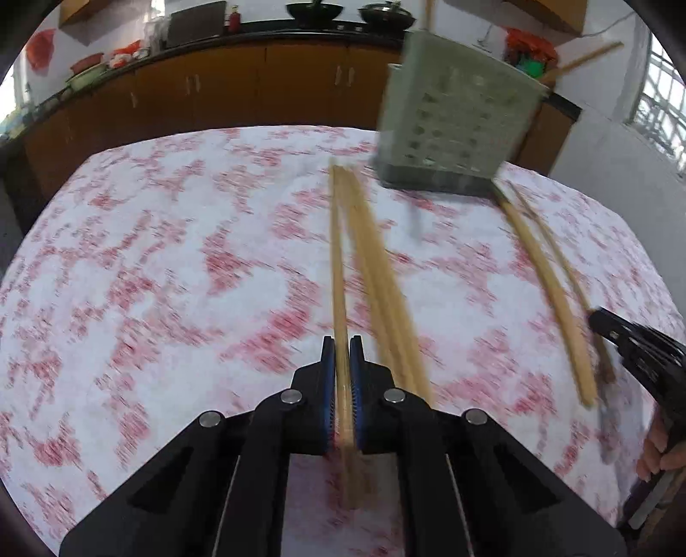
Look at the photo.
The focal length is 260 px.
Q1. Check which of the point at (210, 311) and the point at (189, 243) is farther from the camera.
A1. The farther one is the point at (189, 243).

Q2. Give me the range from the camera to the point at (464, 388).
A2. I'd say 12.1 centimeters.

Q3. closest to cam between the point at (524, 105) and the point at (178, 392)?
A3. The point at (178, 392) is closer to the camera.

Q4. If I'm looking through this camera, how far away is the point at (511, 138)?
A4. That's 18.4 centimeters.

